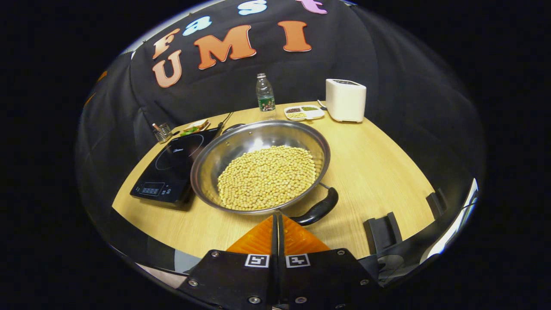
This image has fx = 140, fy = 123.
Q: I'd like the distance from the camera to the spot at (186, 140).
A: 0.41 m.
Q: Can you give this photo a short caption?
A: Gripper facing a tabletop cooking setup
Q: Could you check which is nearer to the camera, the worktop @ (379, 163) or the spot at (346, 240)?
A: The spot at (346, 240).
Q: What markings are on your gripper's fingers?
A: Each finger has a small square black-and-white marker on it.
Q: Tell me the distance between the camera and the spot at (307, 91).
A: 0.69 m.
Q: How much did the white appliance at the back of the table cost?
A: I can't tell its price from a photo.
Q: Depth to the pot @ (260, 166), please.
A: 0.29 m.
